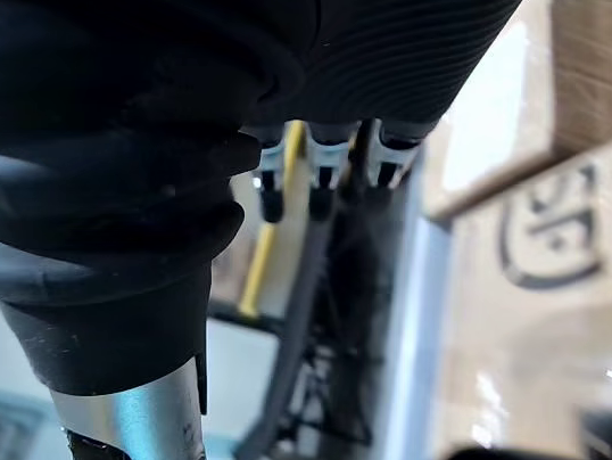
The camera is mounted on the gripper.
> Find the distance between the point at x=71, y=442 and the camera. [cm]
About 6.0 centimeters.
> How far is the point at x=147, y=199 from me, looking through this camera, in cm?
About 4.6 centimeters.
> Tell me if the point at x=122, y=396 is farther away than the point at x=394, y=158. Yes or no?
No.
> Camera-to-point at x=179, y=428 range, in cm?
About 6.7 centimeters.
